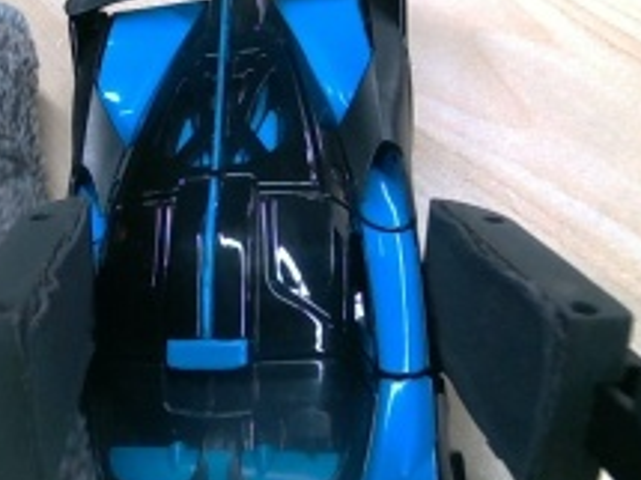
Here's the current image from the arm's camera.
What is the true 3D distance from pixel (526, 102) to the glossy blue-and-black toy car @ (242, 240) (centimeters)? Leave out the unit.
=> 8.6
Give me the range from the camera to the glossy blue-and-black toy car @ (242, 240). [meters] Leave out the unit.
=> 0.086
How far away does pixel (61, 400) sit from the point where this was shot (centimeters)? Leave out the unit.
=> 7.2
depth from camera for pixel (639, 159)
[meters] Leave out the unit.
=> 0.139
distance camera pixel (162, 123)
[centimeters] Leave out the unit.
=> 11.0
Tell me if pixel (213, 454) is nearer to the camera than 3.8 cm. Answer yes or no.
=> No.
